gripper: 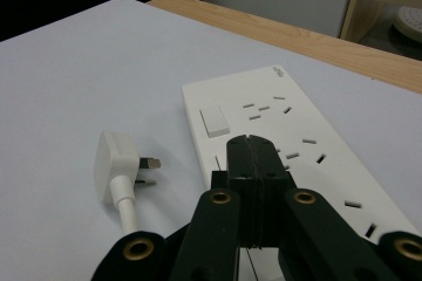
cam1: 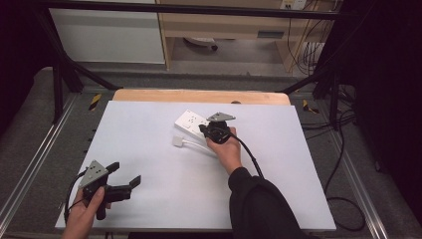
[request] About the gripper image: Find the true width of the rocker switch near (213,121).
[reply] 13 mm
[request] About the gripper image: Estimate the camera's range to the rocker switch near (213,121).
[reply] 168 mm
